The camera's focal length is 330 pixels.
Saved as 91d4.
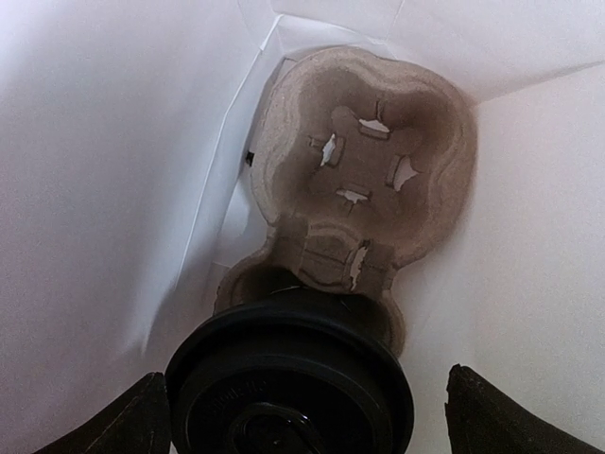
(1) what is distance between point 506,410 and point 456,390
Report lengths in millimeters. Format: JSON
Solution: {"result_mm": 25}
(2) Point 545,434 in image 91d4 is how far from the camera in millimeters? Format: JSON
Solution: {"result_mm": 50}
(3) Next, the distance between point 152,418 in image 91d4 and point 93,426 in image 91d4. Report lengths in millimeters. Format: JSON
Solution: {"result_mm": 25}
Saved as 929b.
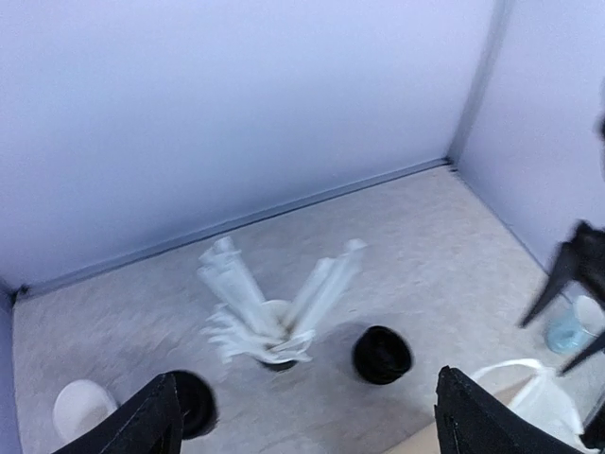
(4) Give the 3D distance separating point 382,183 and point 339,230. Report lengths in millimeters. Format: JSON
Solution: {"result_mm": 194}
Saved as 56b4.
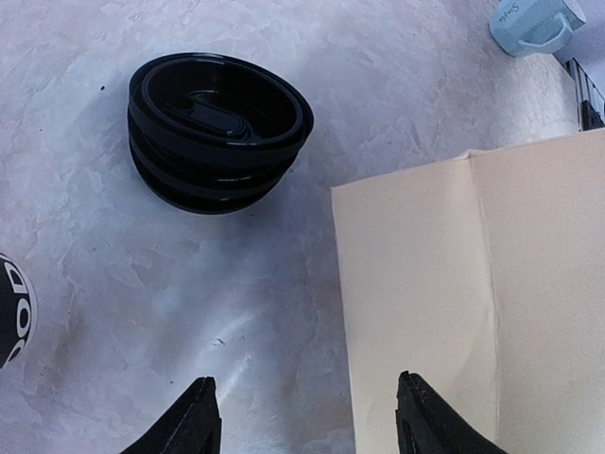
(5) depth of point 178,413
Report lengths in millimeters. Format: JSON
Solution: {"result_mm": 70}
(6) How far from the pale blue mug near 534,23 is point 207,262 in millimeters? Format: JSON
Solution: {"result_mm": 397}
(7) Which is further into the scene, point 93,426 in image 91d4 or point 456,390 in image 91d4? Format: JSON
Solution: {"result": "point 456,390 in image 91d4"}
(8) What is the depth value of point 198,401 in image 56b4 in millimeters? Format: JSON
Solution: {"result_mm": 77}
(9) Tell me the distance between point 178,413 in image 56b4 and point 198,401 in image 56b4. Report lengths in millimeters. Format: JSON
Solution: {"result_mm": 8}
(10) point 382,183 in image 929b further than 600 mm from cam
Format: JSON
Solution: {"result": true}
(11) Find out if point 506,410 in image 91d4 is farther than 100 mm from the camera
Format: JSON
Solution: {"result": false}
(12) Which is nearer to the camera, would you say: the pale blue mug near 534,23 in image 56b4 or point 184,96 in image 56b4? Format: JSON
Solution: {"result": "point 184,96 in image 56b4"}
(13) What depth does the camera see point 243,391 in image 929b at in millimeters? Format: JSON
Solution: {"result_mm": 461}
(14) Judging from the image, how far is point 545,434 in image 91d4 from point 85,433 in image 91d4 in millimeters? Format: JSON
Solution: {"result_mm": 105}
